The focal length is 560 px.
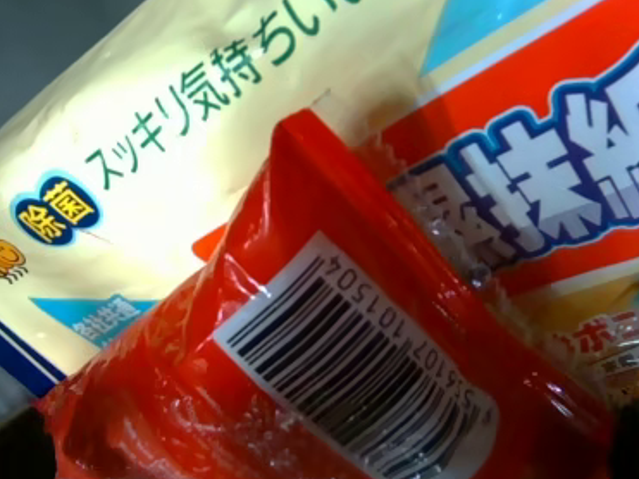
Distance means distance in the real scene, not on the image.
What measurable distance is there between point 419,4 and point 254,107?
28 mm

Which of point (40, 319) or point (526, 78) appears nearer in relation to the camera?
point (526, 78)

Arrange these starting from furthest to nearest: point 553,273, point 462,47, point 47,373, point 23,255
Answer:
point 47,373 > point 23,255 > point 553,273 > point 462,47

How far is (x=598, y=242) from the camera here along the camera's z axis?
83mm

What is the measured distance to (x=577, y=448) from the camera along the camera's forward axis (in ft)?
0.29

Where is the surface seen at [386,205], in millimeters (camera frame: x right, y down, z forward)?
(9, -5, 76)

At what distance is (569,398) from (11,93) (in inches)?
5.38

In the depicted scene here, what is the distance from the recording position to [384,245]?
77mm

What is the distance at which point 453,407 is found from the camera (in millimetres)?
83

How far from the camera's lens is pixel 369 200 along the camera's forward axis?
0.07 m

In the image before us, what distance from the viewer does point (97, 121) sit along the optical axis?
3.59 inches

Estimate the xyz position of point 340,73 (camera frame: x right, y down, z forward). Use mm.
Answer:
(3, -22, 75)

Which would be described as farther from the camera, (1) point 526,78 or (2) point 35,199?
(2) point 35,199

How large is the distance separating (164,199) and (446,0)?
55 mm

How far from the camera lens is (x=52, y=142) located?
9.5 cm

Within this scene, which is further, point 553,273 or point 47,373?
point 47,373

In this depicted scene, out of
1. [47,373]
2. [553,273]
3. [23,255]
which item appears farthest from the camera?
[47,373]

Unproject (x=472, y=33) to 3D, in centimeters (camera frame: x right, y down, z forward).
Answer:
(1.9, -2.5, 6.7)

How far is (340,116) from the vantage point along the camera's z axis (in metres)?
0.08

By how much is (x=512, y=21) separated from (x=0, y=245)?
0.10 m

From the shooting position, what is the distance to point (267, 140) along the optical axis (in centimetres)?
8.5

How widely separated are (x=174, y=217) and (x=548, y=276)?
64mm

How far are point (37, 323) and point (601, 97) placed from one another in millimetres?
120
